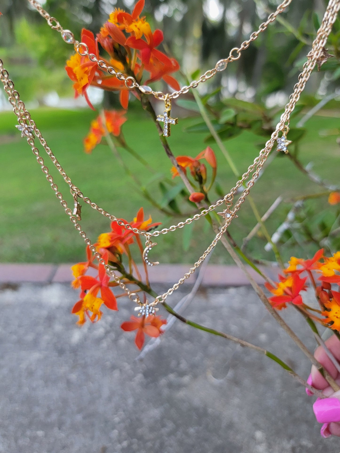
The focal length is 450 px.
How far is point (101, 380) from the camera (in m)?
0.357
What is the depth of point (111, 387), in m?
0.351
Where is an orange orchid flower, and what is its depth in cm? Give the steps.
Position in the image: (84, 66)
Endpoints: (78, 95), (88, 30)
Span in pixels = √((88 − 78)² + (95 − 30)²) = 66 px
Real span ≈ 3.1 cm
Distance = focal length × real span ÷ span in pixels = 450 × 3.1 ÷ 66 = 21.1 cm
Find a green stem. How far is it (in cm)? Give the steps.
Position in the image: (242, 344)
Endpoints: (162, 303), (321, 393)
Span in pixels = √((321 − 162)² + (393 − 303)²) = 183 px
Real span ≈ 9.6 cm
Distance = focal length × real span ÷ span in pixels = 450 × 9.6 ÷ 183 = 23.6 cm
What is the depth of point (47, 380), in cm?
35.9
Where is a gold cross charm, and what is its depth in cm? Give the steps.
Position in the image: (167, 118)
Endpoints: (166, 95), (166, 136)
Span in pixels = 136 − 95 = 41 px
Real span ≈ 2.0 cm
Distance = focal length × real span ÷ span in pixels = 450 × 2.0 ÷ 41 = 22.0 cm
